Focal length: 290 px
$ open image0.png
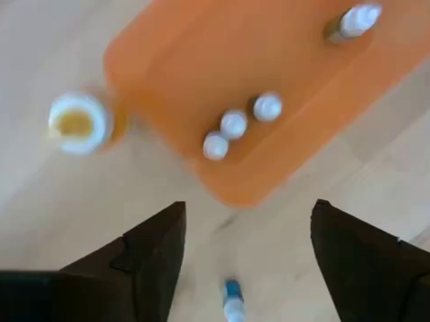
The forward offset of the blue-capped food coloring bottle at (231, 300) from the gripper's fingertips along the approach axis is 9.4cm.
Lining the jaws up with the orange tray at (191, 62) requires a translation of 2.7cm left and 5.3cm up.
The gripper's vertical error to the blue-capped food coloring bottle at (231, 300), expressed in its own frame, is 13.6cm down.
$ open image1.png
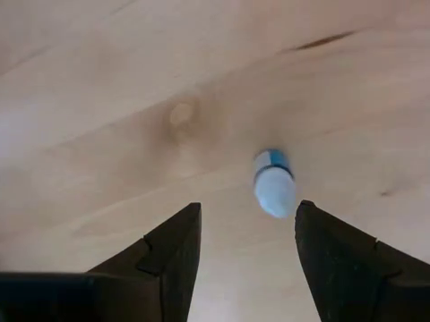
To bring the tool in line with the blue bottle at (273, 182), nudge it right.
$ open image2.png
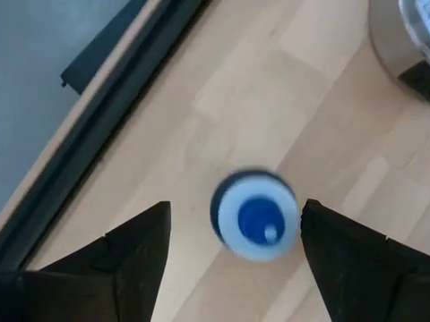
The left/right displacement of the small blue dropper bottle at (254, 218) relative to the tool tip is 0.4cm right.
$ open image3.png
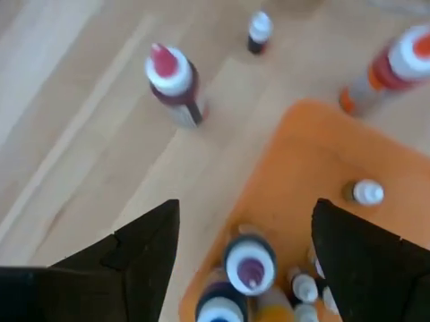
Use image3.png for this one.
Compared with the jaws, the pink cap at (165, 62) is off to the left.
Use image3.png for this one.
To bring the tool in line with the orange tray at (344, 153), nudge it right.
